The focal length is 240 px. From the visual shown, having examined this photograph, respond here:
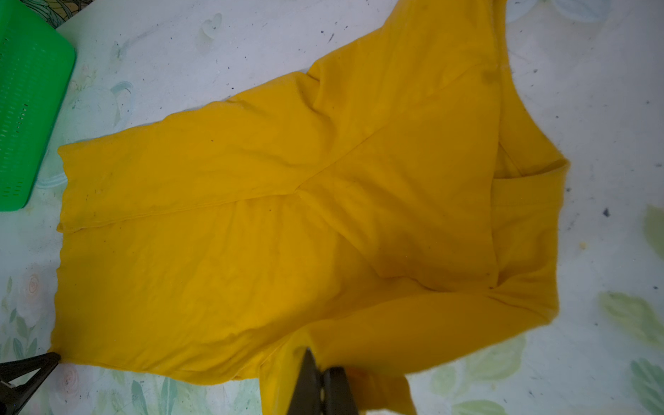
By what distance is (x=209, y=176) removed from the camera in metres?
0.285

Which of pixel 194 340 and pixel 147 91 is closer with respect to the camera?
pixel 194 340

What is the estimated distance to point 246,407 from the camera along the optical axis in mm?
236

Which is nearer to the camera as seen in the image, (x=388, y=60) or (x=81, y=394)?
(x=388, y=60)

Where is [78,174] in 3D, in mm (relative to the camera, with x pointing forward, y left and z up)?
(367, 406, 50)

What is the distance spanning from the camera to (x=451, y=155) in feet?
0.685

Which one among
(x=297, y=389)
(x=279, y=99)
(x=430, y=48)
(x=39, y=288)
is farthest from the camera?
(x=39, y=288)

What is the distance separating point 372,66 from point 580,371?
280mm

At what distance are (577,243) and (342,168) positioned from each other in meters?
0.187

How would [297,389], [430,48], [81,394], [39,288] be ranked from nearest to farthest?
[297,389] < [430,48] < [81,394] < [39,288]

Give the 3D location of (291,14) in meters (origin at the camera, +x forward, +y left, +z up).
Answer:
(0.292, 0.048, 0.213)

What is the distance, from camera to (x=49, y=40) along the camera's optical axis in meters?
0.390

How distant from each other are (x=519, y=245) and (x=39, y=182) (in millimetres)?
721

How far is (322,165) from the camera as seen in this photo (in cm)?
23.7

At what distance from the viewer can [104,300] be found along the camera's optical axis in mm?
319

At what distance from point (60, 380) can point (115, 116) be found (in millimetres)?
389

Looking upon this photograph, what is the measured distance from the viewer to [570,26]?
0.205 metres

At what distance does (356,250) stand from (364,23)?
221 millimetres

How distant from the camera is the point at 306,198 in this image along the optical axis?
236 mm

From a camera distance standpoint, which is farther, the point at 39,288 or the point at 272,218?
the point at 39,288

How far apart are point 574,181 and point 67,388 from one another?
2.134 ft

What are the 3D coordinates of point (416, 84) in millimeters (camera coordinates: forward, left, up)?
(223, -75, 102)

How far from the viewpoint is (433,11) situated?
21.0cm
